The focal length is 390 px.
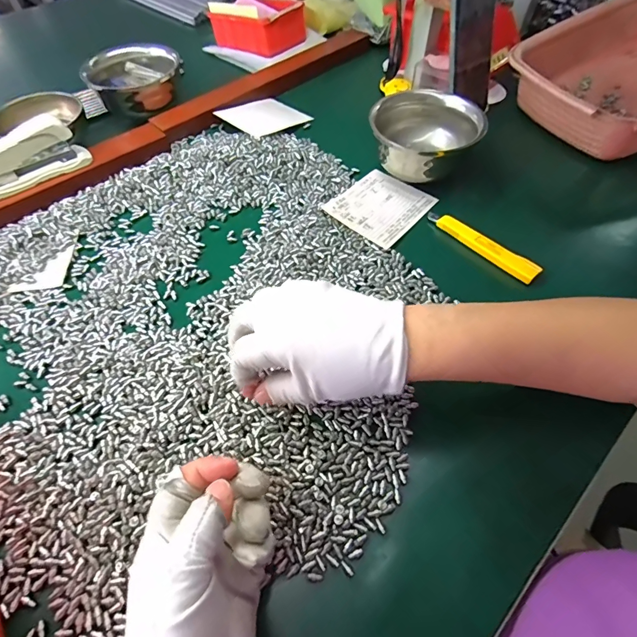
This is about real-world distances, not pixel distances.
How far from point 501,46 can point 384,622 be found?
0.747 meters

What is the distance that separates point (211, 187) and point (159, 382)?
250 millimetres

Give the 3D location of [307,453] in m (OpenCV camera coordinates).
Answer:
(-0.008, 0.100, 0.293)

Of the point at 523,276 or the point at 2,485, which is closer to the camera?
the point at 2,485

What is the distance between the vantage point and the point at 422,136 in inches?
18.91

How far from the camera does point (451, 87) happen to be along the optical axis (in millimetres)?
496

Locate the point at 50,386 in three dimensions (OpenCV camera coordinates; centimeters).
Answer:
(-22.4, 5.7, 32.8)

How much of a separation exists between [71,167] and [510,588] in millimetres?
584

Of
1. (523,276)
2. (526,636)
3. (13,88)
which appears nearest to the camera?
(526,636)

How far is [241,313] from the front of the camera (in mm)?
270

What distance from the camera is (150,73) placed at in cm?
55.5

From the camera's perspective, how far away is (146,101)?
0.526 metres

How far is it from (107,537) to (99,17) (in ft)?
3.154

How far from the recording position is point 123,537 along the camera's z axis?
0.844 feet

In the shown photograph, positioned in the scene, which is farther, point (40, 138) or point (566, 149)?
point (566, 149)

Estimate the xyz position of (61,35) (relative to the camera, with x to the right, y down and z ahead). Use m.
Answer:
(-0.490, -0.539, 0.749)

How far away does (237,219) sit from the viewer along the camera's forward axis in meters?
0.446

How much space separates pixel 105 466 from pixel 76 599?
0.078m

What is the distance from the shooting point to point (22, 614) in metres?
0.241

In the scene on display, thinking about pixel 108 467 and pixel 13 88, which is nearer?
pixel 108 467

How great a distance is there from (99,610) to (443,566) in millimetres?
217

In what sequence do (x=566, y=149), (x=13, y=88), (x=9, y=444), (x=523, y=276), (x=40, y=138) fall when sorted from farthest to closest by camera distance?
(x=13, y=88) → (x=566, y=149) → (x=40, y=138) → (x=523, y=276) → (x=9, y=444)

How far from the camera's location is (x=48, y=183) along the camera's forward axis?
1.512ft
